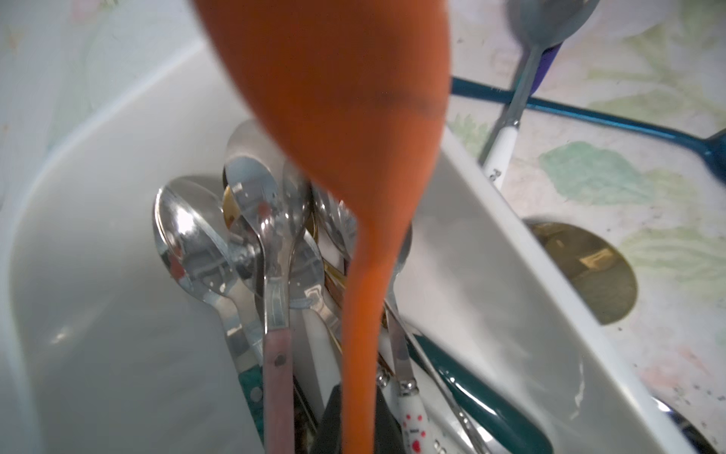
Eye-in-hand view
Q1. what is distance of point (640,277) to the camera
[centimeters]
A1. 11.9

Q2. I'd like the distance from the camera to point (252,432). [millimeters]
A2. 131

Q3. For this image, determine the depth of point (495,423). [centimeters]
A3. 10.6

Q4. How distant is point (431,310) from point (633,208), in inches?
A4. 4.3

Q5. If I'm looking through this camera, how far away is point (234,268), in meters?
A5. 0.112

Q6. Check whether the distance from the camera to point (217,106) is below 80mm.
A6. no

